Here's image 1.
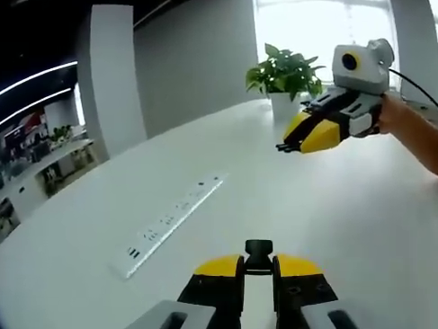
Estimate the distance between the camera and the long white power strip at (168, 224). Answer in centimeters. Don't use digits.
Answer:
Twenty-nine centimetres.
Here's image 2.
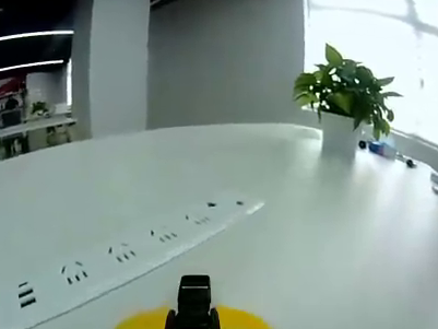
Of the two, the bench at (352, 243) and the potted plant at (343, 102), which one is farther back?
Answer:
The potted plant.
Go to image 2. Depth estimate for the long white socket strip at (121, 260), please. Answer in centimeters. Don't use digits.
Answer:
Sixteen centimetres.
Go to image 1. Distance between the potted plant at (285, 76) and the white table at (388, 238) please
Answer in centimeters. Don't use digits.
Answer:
Sixty-nine centimetres.
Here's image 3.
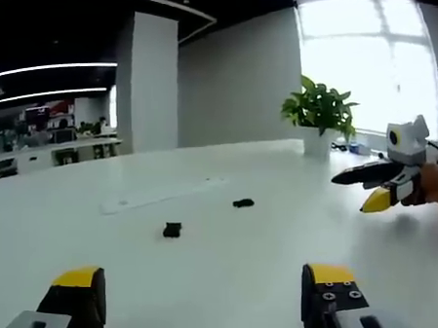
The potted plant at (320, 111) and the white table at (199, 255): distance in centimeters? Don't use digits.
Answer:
Seventy-eight centimetres.
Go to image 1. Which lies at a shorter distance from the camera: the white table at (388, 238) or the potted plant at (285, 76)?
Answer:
The white table.
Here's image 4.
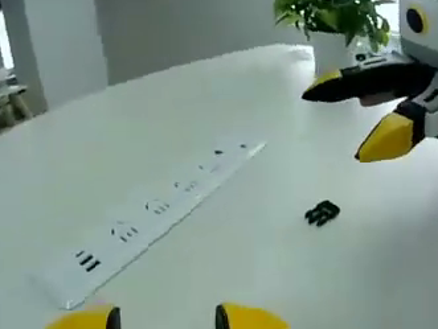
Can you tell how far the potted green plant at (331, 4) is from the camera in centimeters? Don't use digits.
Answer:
Sixty-four centimetres.
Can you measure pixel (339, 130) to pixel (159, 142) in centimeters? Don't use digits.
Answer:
Twenty-six centimetres.
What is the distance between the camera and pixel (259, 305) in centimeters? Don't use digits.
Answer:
Sixteen centimetres.
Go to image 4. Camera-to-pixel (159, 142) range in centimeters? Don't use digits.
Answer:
Thirty-eight centimetres.
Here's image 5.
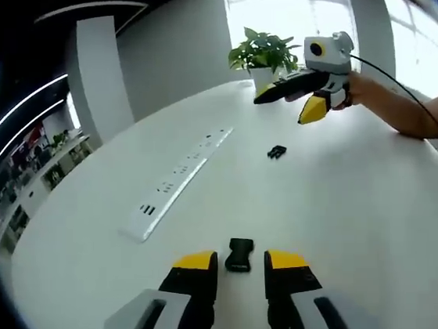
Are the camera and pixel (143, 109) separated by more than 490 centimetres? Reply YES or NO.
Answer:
NO.
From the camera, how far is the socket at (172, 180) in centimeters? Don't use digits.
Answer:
Twenty-four centimetres.
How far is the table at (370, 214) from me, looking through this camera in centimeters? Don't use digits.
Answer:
Eleven centimetres.
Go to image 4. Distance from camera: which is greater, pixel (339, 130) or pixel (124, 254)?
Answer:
Pixel (339, 130).
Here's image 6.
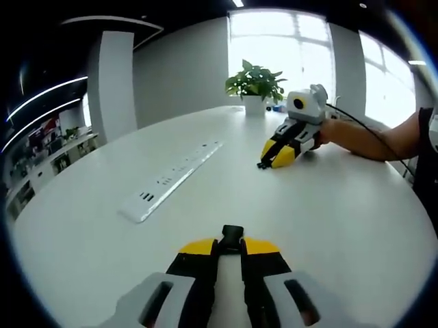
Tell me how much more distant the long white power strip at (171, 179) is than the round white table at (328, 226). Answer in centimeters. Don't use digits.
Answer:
Ten centimetres.
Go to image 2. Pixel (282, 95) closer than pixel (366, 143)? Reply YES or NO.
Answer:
NO.
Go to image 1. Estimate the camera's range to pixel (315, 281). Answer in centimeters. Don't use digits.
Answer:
Six centimetres.
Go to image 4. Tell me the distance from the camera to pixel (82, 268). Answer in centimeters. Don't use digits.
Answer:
Nineteen centimetres.
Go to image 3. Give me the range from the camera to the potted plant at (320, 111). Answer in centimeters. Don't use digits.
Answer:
Seventy-six centimetres.
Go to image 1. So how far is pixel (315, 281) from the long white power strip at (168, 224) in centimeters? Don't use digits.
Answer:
Twenty-six centimetres.
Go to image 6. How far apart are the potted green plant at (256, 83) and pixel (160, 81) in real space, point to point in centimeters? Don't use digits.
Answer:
Two hundred forty-nine centimetres.
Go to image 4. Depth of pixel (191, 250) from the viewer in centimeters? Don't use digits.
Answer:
Twenty centimetres.
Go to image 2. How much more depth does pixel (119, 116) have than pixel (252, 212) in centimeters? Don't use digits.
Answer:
One hundred ninety-nine centimetres.
